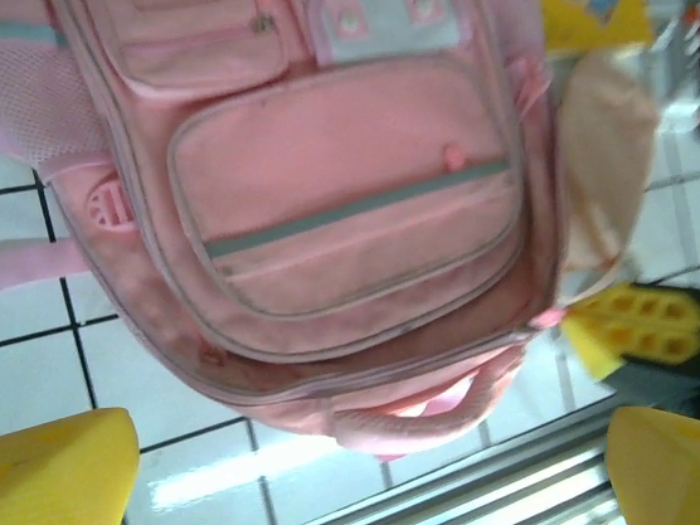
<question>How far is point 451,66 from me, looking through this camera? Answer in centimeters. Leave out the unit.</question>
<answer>36</answer>
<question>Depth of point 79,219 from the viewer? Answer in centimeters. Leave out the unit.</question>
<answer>31</answer>
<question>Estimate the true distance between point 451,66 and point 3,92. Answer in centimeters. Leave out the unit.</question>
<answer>29</answer>
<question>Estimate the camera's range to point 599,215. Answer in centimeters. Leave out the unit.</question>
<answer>42</answer>
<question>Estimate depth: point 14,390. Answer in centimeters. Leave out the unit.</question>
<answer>34</answer>
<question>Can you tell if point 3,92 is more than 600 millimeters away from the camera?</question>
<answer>no</answer>
